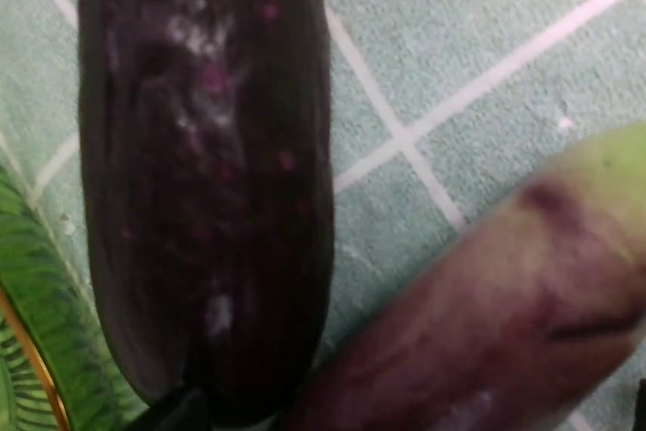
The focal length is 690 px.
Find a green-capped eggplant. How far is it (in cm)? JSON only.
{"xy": [420, 420], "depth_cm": 10.6}
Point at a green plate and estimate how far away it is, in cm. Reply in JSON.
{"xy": [7, 397], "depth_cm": 20.4}
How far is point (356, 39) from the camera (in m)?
0.123
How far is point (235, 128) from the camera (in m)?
0.104
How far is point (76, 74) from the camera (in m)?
0.150
